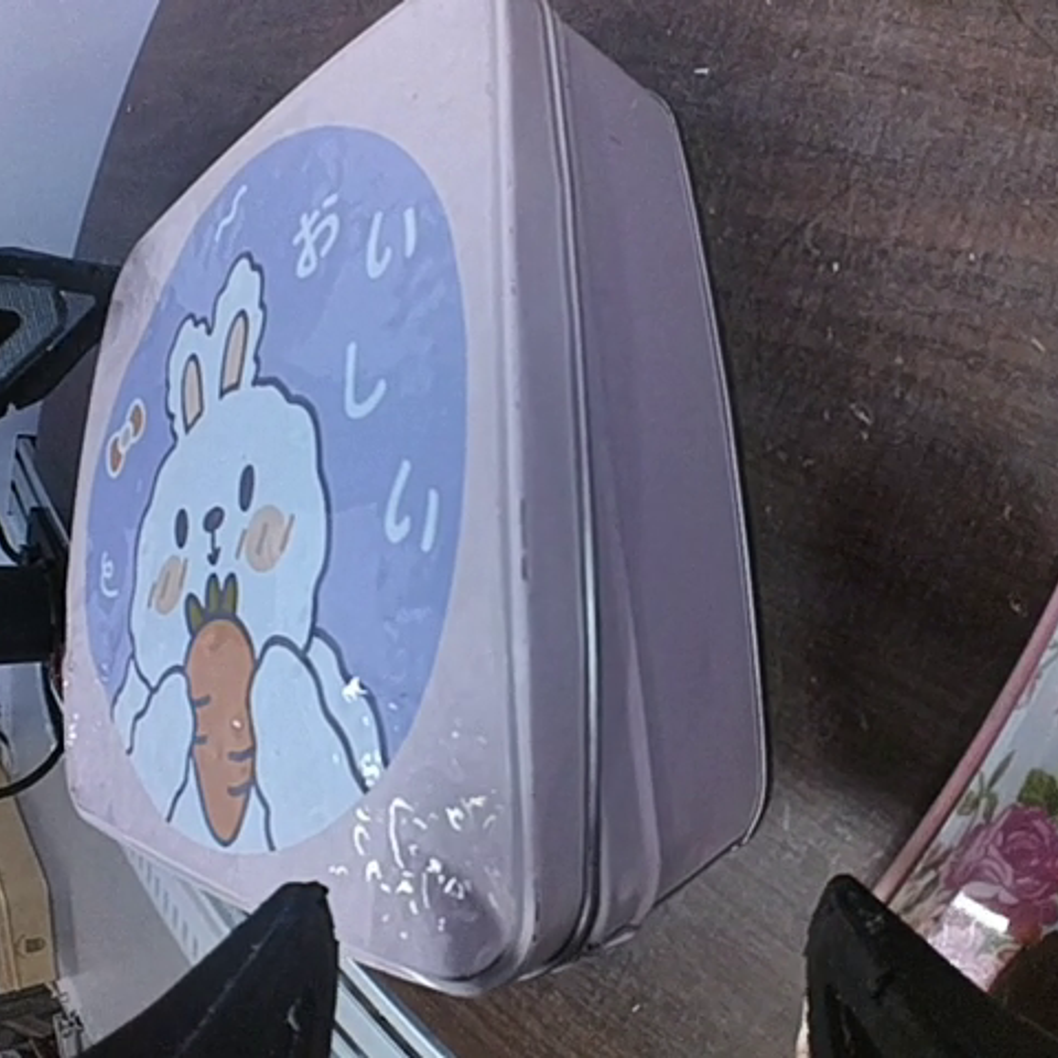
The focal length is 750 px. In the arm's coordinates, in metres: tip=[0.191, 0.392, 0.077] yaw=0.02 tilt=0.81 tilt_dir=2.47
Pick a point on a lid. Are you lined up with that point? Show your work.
Lid: at (327, 666)
Spot straight below the gripper: (568, 923)
Offset right in the image ≈ -0.047 m
Offset up in the image ≈ 0.034 m
Image right, in the arm's axes = (cos(yaw), sin(yaw)) = (cos(0.02), sin(0.02)) = (1.000, 0.020)
Image up, in the arm's axes = (-sin(yaw), cos(yaw)) = (-0.020, 1.000)
Move = offset right × image right + offset up × image up = -0.047 × (1.000, 0.020) + 0.034 × (-0.020, 1.000) = (-0.048, 0.033) m
Goal = tip + move = (0.191, 0.392) + (-0.048, 0.033) = (0.143, 0.425) m
Length of the move = √((-0.048)² + 0.033²) = 0.058 m
Lined up (within 0.02 m)? 0.058 ≥ 0.02, so no
